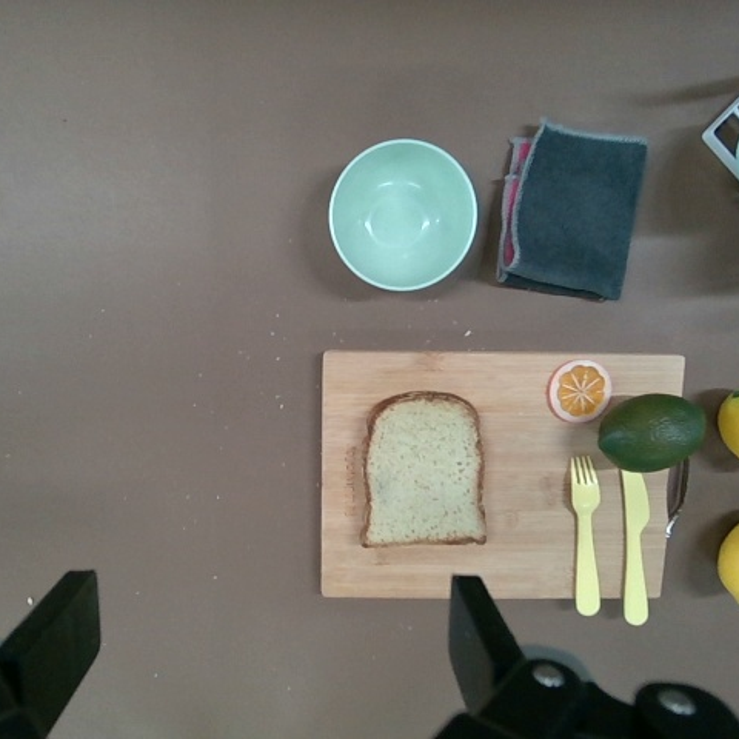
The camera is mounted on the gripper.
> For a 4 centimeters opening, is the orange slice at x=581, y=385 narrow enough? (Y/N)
N
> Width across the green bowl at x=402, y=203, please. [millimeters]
118 millimeters
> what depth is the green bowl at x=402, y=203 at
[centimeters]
51.2 centimeters
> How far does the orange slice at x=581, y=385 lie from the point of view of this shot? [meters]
0.533 meters
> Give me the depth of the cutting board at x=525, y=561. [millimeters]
566 millimeters
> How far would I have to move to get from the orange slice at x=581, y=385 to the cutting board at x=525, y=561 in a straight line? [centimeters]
17.6 centimeters
